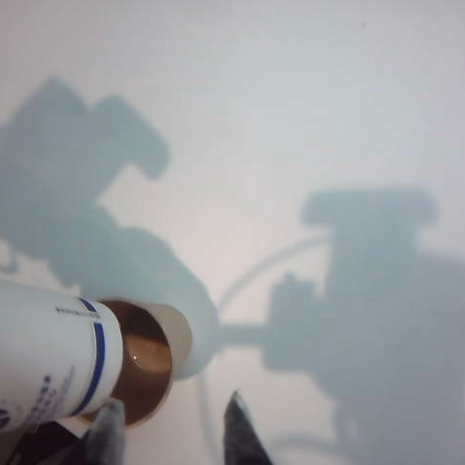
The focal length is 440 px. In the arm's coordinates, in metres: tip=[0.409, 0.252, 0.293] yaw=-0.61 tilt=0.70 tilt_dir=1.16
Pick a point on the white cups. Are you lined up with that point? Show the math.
White cups: pixel (0, 363)
Going straight down, the gripper lands at: (261, 323)
Offset right in the image ≈ -0.078 m
Offset up in the image ≈ -0.003 m
Image right, in the arm's axes = (cos(yaw), sin(yaw)) = (cos(-0.61), sin(-0.61)) = (0.820, -0.573)
Image up, in the arm's axes = (-sin(yaw), cos(yaw)) = (0.573, 0.820)
Move = offset right · image right + offset up · image up = -0.078 · (0.820, -0.573) + (-0.003) · (0.573, 0.820) = (-0.066, 0.042) m
Goal = tip + move = (0.409, 0.252) + (-0.066, 0.042) = (0.343, 0.294) m
Length of the move = √((-0.066)² + 0.042²) = 0.078 m
Lined up (within 0.02 m)? 0.078 ≥ 0.02, so no
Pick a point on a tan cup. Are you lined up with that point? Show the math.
Tan cup: pixel (149, 354)
Going straight down, the gripper lands at: (261, 323)
Offset right in the image ≈ -0.086 m
Offset up in the image ≈ -0.026 m
Image right, in the arm's axes = (cos(yaw), sin(yaw)) = (cos(-0.61), sin(-0.61)) = (0.820, -0.573)
Image up, in the arm's axes = (-sin(yaw), cos(yaw)) = (0.573, 0.820)
Move = offset right · image right + offset up · image up = -0.086 · (0.820, -0.573) + (-0.026) · (0.573, 0.820) = (-0.085, 0.028) m
Goal = tip + move = (0.409, 0.252) + (-0.085, 0.028) = (0.324, 0.280) m
Length of the move = √((-0.085)² + 0.028²) = 0.089 m
Lined up (within 0.02 m)? 0.089 ≥ 0.02, so no
